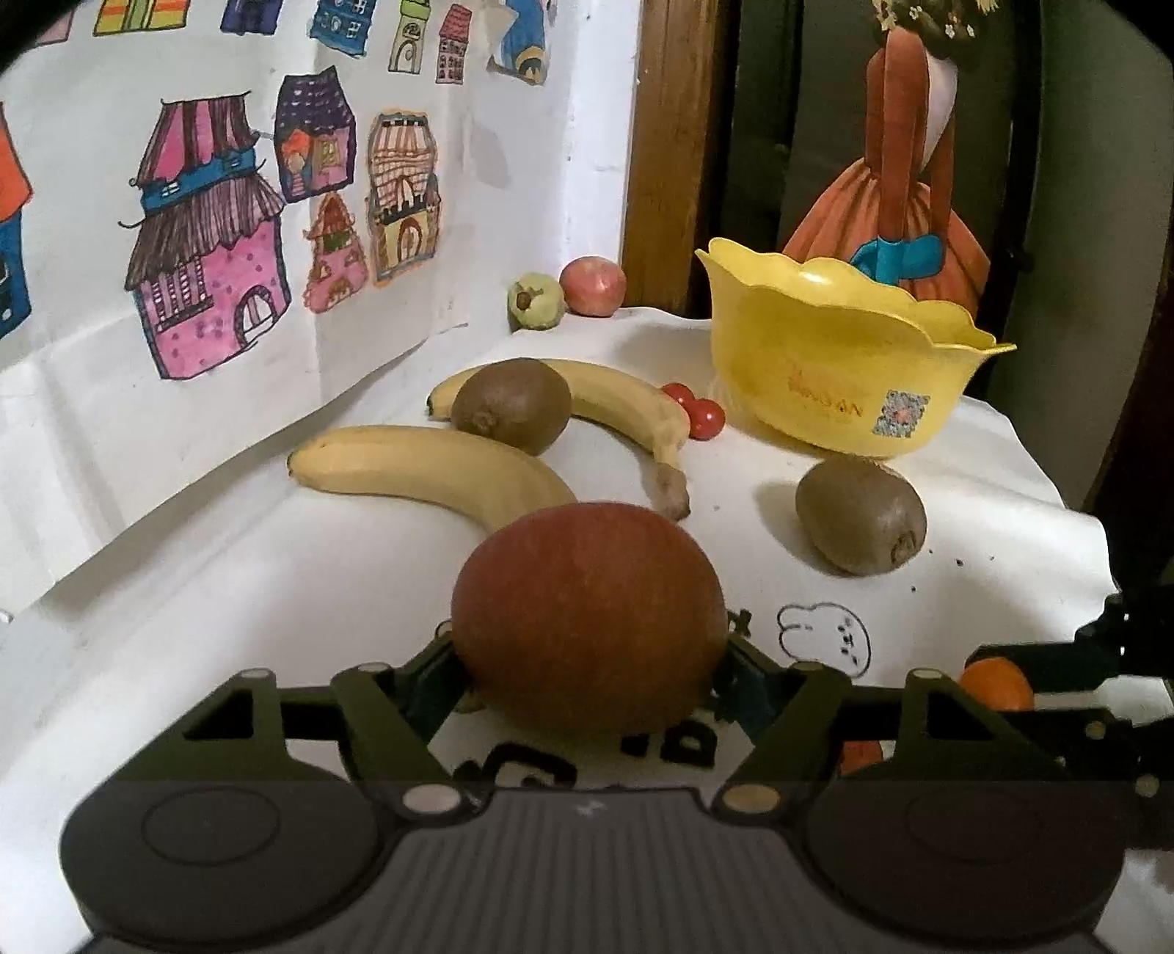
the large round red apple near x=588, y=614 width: 65 millimeters.
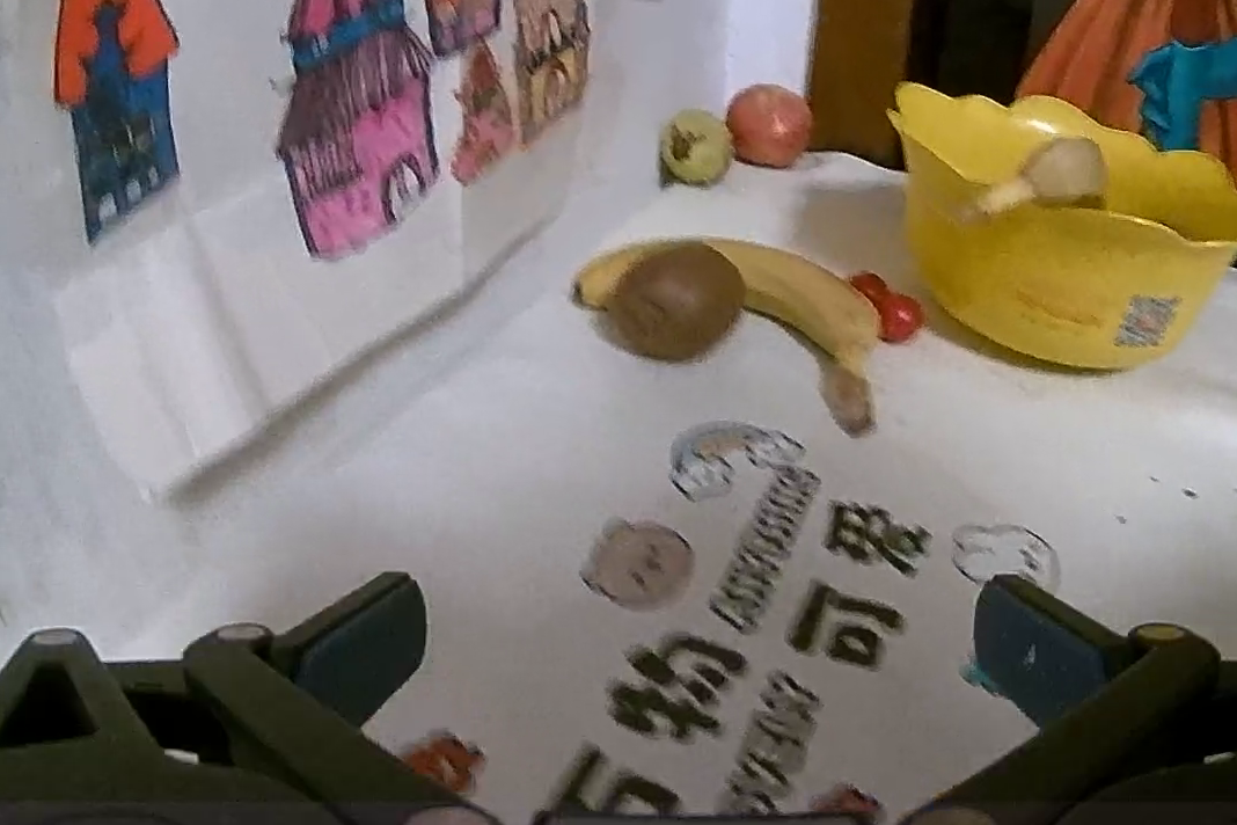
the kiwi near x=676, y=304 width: 60 millimeters.
